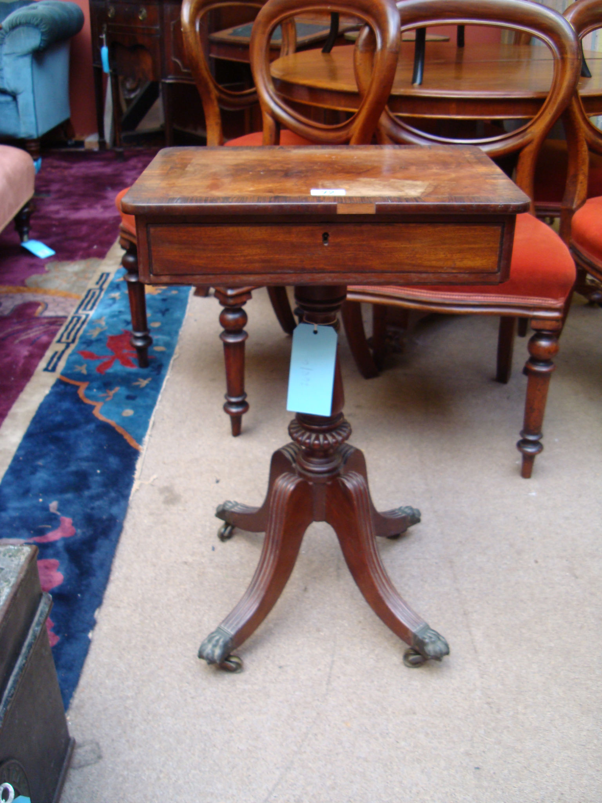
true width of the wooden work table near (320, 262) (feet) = 1.5
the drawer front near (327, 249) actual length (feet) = 1.4
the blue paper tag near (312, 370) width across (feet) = 0.2
